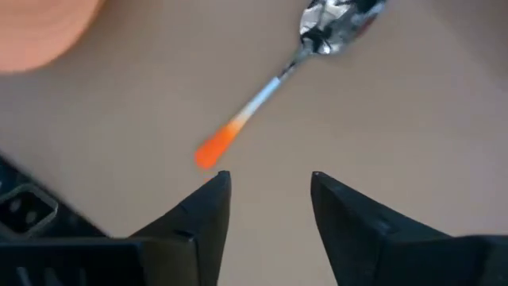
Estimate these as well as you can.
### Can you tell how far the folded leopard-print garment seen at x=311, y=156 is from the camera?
no folded leopard-print garment visible

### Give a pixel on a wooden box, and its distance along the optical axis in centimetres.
not in frame

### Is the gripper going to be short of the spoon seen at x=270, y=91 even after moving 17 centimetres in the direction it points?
no

